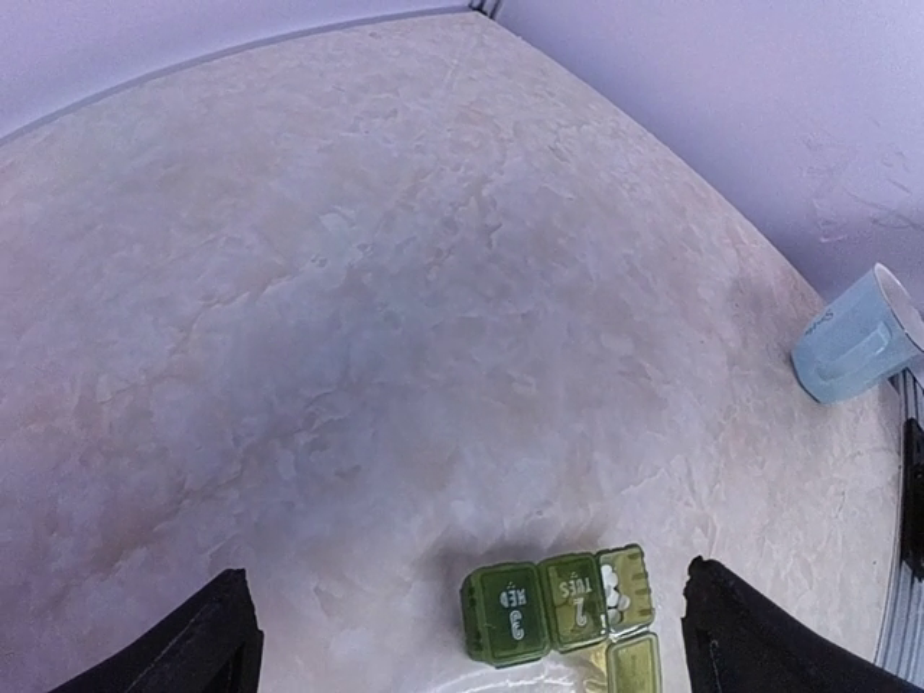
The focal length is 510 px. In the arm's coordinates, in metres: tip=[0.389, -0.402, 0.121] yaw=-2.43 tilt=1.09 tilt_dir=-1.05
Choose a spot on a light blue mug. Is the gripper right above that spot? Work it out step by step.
Light blue mug: at (864, 338)
Where the gripper would land: (374, 624)
Error right in the picture ≈ 0.328 m
Error up in the picture ≈ 0.160 m
Picture right, in the arm's axes = (cos(yaw), sin(yaw)) = (cos(-2.43), sin(-2.43)) = (-0.757, -0.653)
Picture up, in the arm's axes = (-sin(yaw), cos(yaw)) = (0.653, -0.757)
Move = error right × picture right + error up × picture up = 0.328 × (-0.757, -0.653) + 0.160 × (0.653, -0.757) = (-0.144, -0.335) m
Target = tip + move = (0.389, -0.402) + (-0.144, -0.335) = (0.245, -0.737) m
Distance to move = √((-0.144)² + (-0.335)²) = 0.365 m
Lined up (within 0.02 m)? 0.365 ≥ 0.02, so no
